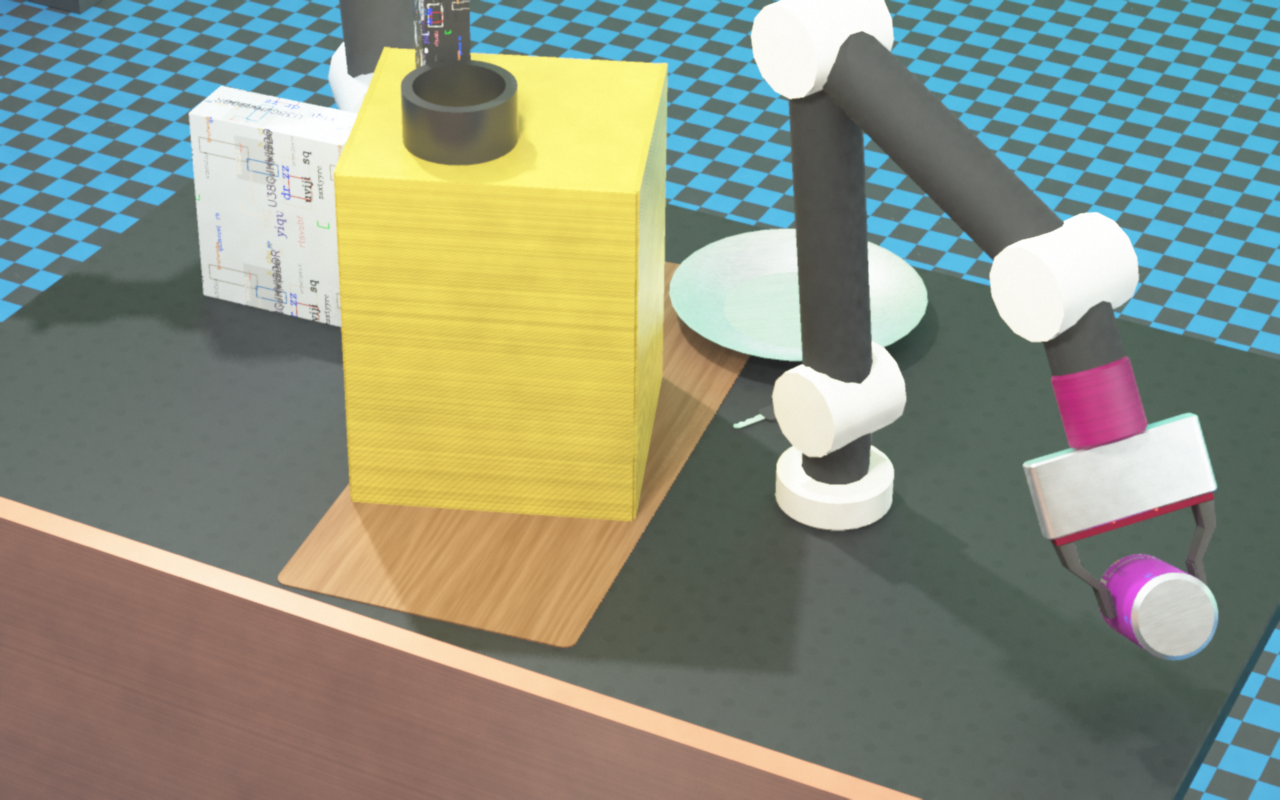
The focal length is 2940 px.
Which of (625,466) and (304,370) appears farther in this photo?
(304,370)

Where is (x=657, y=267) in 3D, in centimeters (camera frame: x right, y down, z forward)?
(1.5, -11.5, 256.1)

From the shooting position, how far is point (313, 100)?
499.2 cm

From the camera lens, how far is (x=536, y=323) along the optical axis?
7.895 ft

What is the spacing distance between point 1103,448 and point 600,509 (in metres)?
0.472

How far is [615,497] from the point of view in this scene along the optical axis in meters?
2.492

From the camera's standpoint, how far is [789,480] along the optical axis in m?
2.499

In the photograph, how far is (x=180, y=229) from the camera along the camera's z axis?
2.920 m

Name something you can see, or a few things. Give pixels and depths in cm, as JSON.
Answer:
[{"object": "can", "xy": [1160, 607], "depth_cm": 219.7}, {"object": "plate", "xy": [762, 294], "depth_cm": 281.5}]

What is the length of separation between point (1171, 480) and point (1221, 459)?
373 millimetres

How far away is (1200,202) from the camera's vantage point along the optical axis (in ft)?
15.498

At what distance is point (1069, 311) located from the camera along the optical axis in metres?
2.192

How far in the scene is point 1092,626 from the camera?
7.837ft

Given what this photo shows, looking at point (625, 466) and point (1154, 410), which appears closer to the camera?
point (625, 466)

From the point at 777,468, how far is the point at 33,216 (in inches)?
94.80

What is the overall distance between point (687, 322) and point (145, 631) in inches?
32.27

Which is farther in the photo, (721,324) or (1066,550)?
(721,324)

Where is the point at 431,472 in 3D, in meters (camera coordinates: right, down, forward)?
(-0.177, 0.062, 2.498)
